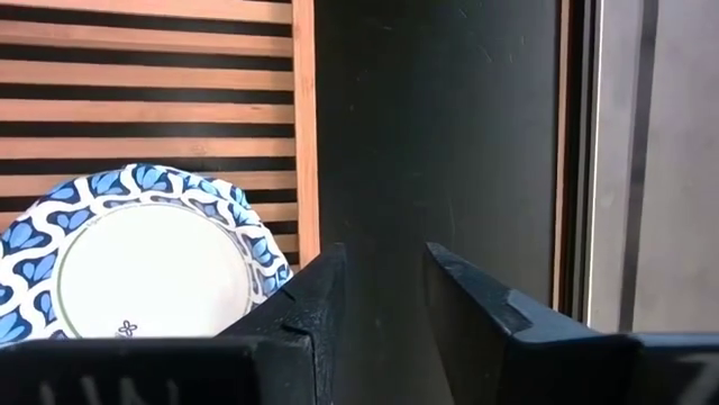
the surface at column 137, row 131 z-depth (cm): 27.0
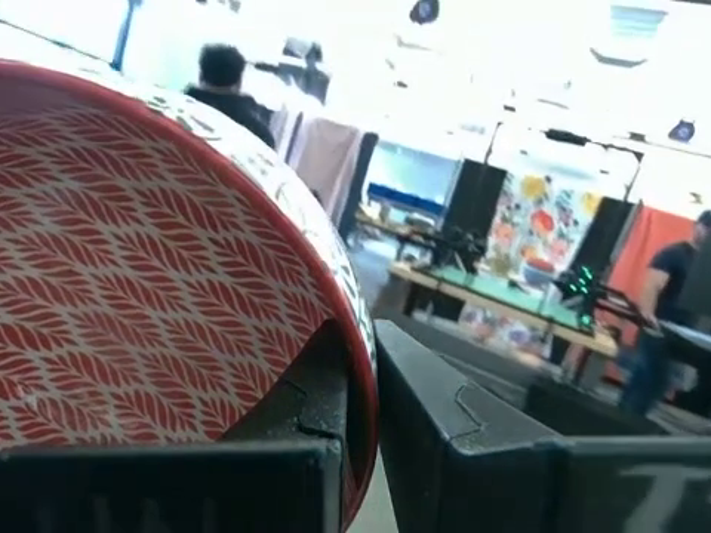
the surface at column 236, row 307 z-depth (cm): 12.3
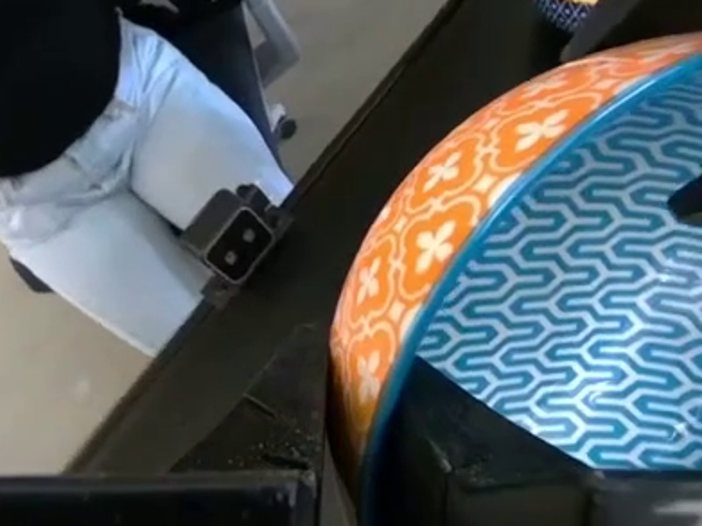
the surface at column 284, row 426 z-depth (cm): 6.8
